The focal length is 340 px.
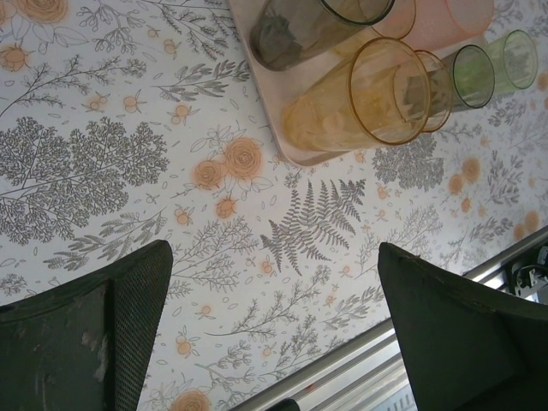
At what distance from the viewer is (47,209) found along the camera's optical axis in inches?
11.36

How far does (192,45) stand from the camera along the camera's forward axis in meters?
0.335

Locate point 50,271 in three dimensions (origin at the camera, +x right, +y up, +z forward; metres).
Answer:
(-0.193, -0.058, 0.291)

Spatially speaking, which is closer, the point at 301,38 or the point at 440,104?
the point at 301,38

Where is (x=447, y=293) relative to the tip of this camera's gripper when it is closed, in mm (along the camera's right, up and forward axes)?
(46, -4, -61)

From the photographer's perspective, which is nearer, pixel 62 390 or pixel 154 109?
pixel 62 390

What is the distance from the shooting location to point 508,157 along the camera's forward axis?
21.41 inches

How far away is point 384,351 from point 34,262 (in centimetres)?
41.8

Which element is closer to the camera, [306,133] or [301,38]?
[301,38]

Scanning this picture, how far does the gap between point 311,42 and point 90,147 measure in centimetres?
21.5

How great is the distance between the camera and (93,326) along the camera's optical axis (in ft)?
0.283

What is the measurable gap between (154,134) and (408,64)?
235mm

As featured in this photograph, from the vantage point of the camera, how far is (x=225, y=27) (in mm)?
348

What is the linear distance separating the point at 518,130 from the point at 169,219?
22.71 inches

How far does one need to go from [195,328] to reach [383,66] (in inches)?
12.02

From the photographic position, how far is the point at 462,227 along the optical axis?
50.3 centimetres

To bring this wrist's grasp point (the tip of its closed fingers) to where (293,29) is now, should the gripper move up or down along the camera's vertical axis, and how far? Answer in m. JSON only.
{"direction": "up", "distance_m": 0.165}

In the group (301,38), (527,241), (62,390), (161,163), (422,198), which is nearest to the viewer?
(62,390)

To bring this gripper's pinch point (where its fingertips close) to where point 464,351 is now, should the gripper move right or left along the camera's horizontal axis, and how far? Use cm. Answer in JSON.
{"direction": "right", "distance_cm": 4.6}

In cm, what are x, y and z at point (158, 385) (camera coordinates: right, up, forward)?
(-11.1, -17.9, 33.1)

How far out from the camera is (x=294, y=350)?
0.391 metres

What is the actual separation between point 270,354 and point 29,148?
31.4cm

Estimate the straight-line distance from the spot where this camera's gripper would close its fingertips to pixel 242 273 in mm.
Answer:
223

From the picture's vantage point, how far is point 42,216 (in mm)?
287

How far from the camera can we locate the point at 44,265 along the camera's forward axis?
28.9cm

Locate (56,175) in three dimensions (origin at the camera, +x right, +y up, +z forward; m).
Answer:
(-0.187, 0.026, 0.291)

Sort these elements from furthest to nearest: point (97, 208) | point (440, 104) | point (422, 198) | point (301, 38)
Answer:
point (422, 198) > point (440, 104) > point (97, 208) > point (301, 38)
